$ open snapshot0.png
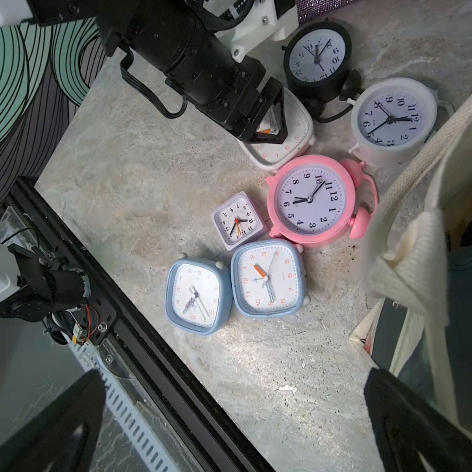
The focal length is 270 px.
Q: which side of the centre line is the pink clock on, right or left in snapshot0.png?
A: right
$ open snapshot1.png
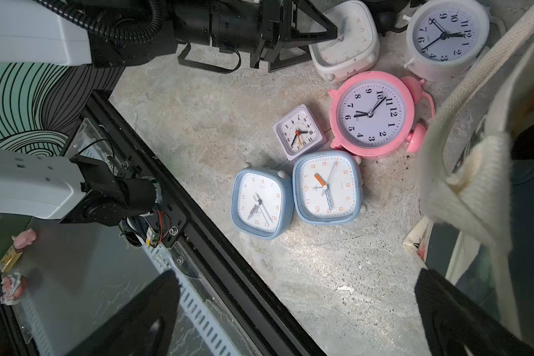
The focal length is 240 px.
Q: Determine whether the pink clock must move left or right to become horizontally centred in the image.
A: left
